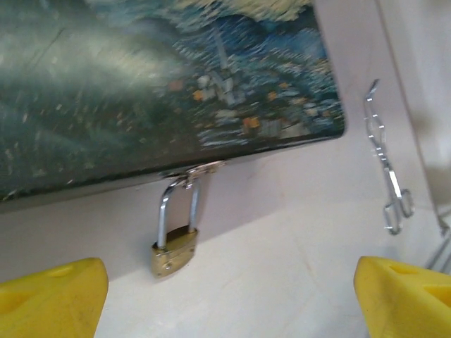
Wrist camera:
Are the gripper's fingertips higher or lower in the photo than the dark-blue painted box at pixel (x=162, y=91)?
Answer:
lower
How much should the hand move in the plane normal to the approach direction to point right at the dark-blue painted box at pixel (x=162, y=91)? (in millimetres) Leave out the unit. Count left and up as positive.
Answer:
[25, 53]
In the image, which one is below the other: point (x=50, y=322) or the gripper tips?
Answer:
point (x=50, y=322)
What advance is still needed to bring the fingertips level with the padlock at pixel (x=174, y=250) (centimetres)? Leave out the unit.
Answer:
5.4
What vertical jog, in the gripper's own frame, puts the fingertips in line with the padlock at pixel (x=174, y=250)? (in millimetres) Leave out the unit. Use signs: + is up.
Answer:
-40
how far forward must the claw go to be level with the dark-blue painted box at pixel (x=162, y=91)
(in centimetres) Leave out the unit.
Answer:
3.6
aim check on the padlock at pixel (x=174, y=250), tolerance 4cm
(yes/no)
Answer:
no
